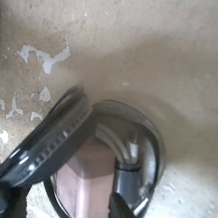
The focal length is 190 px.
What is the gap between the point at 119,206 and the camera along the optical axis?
0.290 ft

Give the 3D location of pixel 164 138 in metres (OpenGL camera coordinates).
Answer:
(0.036, -0.018, -0.143)

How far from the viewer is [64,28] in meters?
0.164

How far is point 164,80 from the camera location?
0.460ft

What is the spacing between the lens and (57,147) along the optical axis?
78mm

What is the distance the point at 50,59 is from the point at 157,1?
0.097 metres

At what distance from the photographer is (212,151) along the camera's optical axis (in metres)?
0.135

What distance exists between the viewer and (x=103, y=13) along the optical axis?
15.2cm

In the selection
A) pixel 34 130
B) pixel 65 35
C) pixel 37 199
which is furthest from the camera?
pixel 37 199

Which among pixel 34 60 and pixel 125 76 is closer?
pixel 125 76

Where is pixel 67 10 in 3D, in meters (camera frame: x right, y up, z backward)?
(-0.038, 0.083, -0.163)

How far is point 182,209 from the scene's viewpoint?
14.3 centimetres

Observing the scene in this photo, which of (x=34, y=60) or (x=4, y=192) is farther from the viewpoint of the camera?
(x=34, y=60)

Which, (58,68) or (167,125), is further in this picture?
(58,68)

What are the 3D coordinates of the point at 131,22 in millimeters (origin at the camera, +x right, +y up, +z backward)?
(15, 60, -145)

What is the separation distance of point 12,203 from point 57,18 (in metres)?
0.146

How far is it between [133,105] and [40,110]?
90mm

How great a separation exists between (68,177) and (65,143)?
5.9 centimetres

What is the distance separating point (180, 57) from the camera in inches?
5.37

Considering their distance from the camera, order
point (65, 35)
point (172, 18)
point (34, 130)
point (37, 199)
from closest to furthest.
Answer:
point (34, 130)
point (172, 18)
point (65, 35)
point (37, 199)

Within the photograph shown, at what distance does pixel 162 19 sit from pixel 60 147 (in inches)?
4.29

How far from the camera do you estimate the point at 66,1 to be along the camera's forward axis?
0.533ft

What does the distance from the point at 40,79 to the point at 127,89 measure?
86 mm
